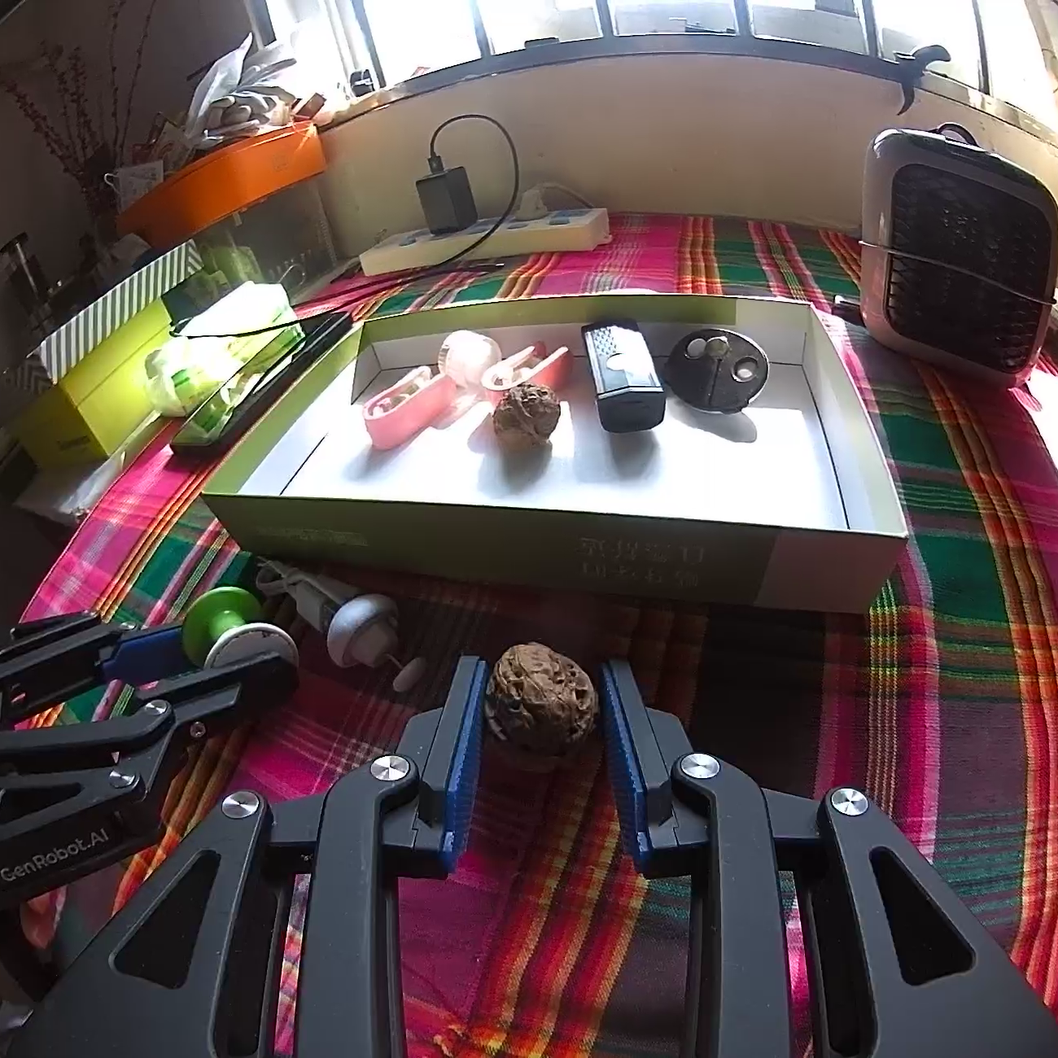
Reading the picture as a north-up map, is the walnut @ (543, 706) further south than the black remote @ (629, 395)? yes
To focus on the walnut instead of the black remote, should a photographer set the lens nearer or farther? nearer
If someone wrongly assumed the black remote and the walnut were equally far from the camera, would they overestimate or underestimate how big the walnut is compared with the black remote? overestimate
